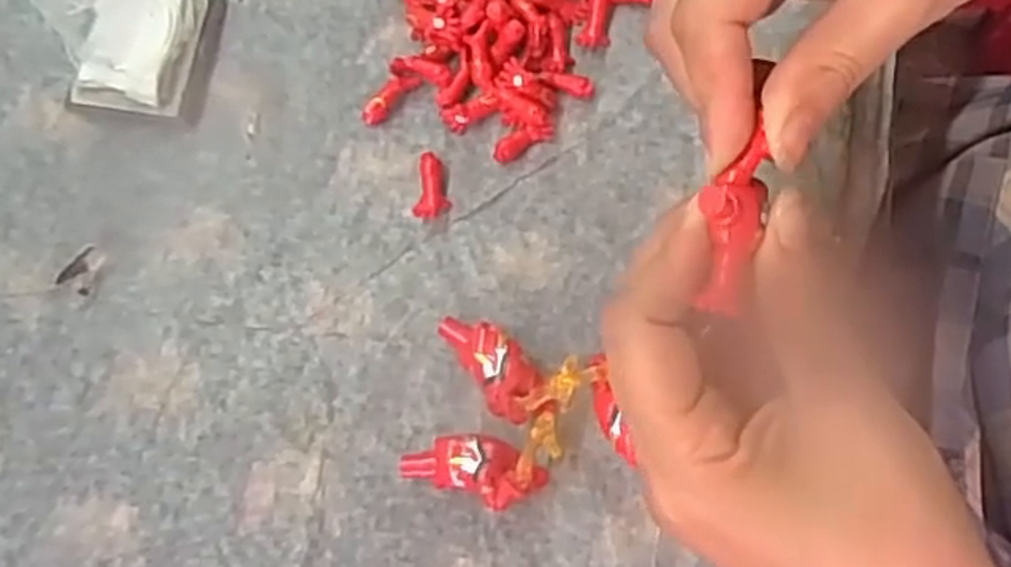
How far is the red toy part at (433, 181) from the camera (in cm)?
32.2
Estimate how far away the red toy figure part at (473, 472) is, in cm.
29.2
